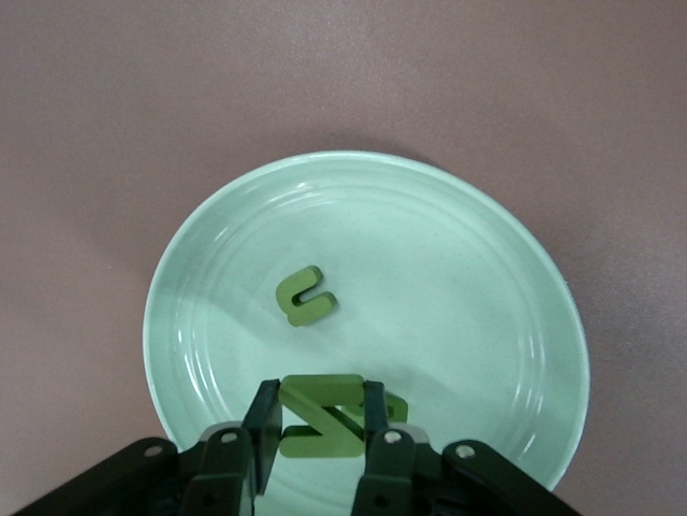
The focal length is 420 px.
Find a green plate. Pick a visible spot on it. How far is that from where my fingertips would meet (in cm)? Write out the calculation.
Where the fingertips would meet: at (320, 420), depth ≈ 16.4 cm
Green plate: at (454, 312), depth ≈ 19.0 cm
Ahead = object depth − fingertip depth = 19.0 − 16.4 = 2.6 cm
Right of the fingertips ≈ 5.9 cm
Down from the fingertips ≈ -4.0 cm
Straight-line distance = √(ahead² + right² + down²) = √(2.6² + 5.9² + (-4.0)²) = 7.6 cm
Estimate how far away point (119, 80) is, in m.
0.199
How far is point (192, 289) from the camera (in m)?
0.202
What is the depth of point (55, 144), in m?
0.213
